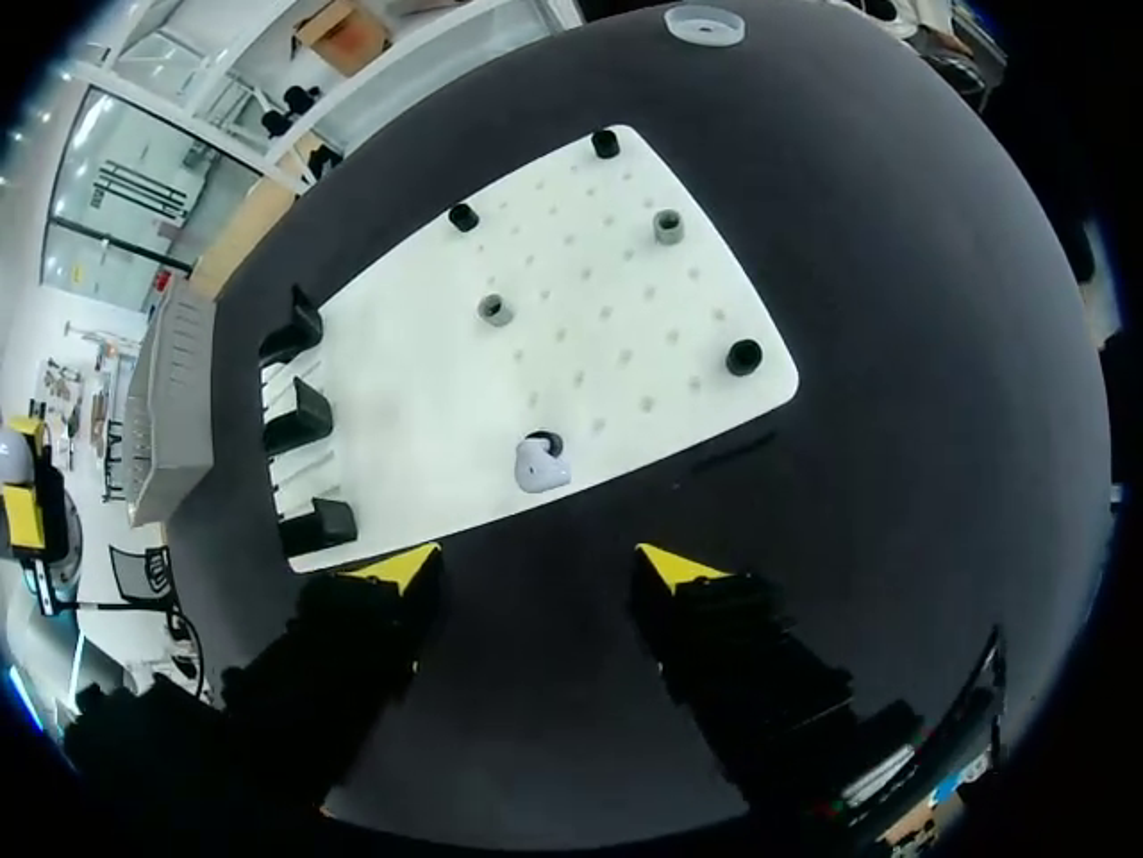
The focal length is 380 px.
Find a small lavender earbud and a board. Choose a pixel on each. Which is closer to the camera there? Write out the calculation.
Small lavender earbud: pixel (540, 465), depth ≈ 11.5 cm
Board: pixel (572, 285), depth ≈ 15.2 cm
Depths: 11.5 < 15.2
Closer: small lavender earbud
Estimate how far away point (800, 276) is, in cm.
12.6
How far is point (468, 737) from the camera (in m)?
0.149
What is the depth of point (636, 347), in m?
0.140
